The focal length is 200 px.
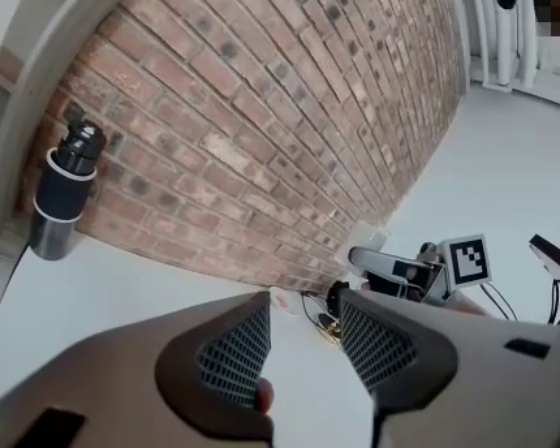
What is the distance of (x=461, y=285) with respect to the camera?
18.0 cm

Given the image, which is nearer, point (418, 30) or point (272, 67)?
point (272, 67)

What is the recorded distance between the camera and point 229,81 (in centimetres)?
35.1

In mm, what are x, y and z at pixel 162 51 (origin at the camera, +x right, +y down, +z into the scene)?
(-234, -312, 261)

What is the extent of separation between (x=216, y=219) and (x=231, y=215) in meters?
0.04

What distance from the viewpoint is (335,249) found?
92.5 cm

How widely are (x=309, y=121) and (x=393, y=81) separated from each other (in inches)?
16.86

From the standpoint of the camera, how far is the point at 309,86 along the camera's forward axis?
433 mm

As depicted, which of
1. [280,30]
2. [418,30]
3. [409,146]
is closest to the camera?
[280,30]

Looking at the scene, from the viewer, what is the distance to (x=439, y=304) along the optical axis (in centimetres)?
19.2

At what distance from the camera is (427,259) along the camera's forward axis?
0.767ft

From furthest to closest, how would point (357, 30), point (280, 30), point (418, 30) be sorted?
point (418, 30) → point (357, 30) → point (280, 30)

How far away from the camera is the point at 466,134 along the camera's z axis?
34.97 inches

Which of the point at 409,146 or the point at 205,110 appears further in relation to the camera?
the point at 409,146

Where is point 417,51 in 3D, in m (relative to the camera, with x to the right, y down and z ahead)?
(0.560, -0.709, 0.509)

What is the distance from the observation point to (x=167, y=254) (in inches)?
20.05

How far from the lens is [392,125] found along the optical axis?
0.67 metres

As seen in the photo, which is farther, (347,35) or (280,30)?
(347,35)

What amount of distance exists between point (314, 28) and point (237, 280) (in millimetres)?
804

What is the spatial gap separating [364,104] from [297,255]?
62.0cm

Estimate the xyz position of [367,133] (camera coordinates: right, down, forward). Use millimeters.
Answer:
(320, -329, 626)

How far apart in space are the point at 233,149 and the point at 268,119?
0.373ft

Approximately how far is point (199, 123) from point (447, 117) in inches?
57.10
